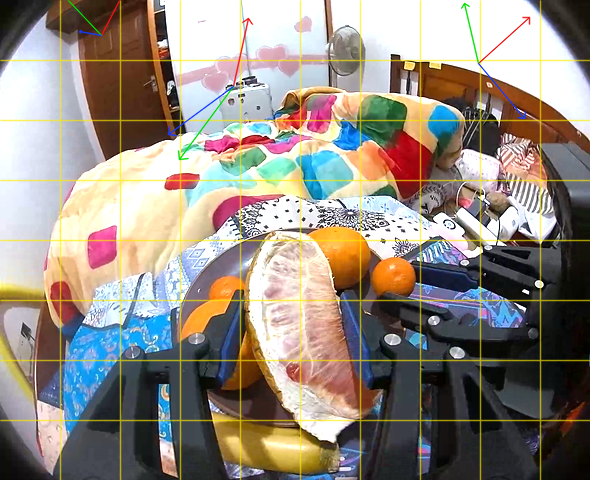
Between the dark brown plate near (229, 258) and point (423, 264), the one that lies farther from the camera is the dark brown plate near (229, 258).
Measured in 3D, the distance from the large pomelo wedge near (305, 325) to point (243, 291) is 1.4 inches.
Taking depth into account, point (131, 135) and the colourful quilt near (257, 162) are 87.8 inches apart.
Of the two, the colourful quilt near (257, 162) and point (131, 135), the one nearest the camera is the colourful quilt near (257, 162).
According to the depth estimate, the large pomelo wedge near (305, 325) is 3.9 inches from the camera.
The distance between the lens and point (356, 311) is 3.8 inches.
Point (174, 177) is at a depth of 18.4 inches.
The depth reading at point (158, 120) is 70.1 inches.
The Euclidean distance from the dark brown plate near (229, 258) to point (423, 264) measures 7.4 inches.
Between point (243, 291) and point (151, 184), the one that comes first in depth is point (243, 291).
